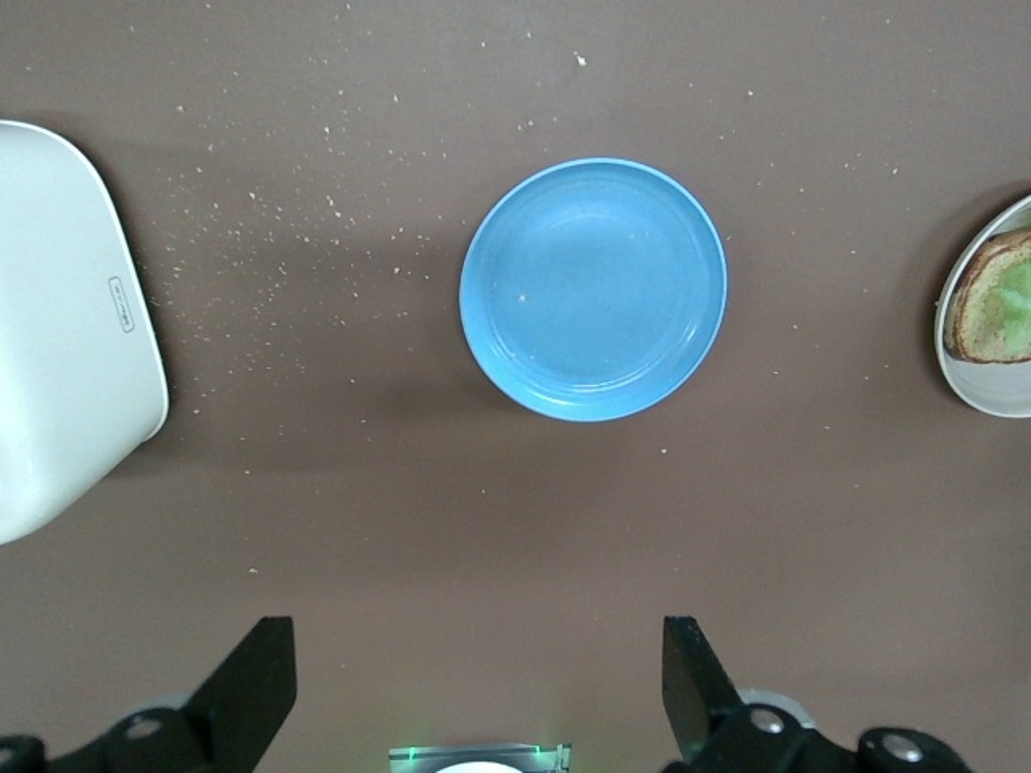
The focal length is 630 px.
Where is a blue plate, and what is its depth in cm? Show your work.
Position in the image: (592, 297)
Opposite edges: (497, 386), (689, 193)
Span in pixels = √((689 − 497)² + (386 − 193)²) = 272 px
Physical span ≈ 19.9 cm
Distance = focal length × physical span ÷ span in pixels = 630 × 19.9 ÷ 272 = 46.1 cm
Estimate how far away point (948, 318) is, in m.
0.499
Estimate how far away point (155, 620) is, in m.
0.572
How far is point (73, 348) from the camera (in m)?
0.366
